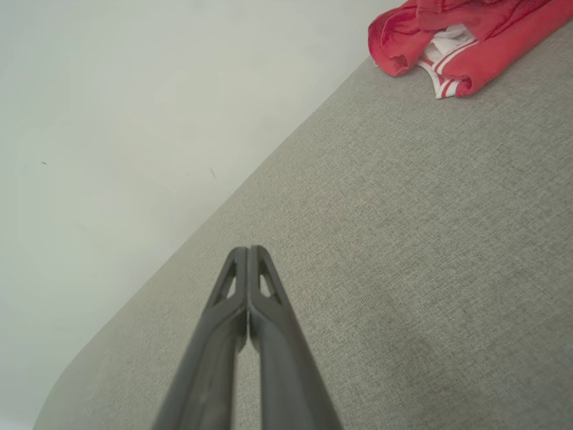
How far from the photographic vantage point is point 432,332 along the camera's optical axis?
0.541 ft

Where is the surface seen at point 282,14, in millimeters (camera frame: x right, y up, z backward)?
(-9, 315, -539)

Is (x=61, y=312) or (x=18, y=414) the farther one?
(x=18, y=414)

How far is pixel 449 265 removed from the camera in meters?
0.182

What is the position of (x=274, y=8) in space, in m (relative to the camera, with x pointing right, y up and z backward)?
(-0.021, 0.321, -0.533)

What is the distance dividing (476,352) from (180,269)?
392 millimetres

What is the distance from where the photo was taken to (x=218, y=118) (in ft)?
1.921

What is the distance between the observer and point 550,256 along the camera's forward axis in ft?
0.505

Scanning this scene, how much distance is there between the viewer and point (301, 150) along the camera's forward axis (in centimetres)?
42.8

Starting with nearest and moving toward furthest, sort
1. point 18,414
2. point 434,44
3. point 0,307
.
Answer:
1. point 434,44
2. point 0,307
3. point 18,414

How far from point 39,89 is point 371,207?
1.891ft

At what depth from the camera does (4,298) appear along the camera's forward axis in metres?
0.658

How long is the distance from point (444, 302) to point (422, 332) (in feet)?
0.063

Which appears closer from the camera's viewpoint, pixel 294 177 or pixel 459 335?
pixel 459 335

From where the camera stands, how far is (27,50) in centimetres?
49.1

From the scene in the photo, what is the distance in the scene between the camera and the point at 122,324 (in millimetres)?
493

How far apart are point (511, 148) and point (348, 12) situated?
1.476 feet

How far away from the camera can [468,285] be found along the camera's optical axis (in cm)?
16.9

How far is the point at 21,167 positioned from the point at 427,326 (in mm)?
696

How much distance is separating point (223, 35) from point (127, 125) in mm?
221

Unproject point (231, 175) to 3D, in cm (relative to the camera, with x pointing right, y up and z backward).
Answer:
(-10.9, 7.7, -63.3)

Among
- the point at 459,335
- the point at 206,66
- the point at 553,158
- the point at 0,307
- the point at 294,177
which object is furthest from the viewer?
the point at 0,307

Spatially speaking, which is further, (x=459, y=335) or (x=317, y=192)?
(x=317, y=192)
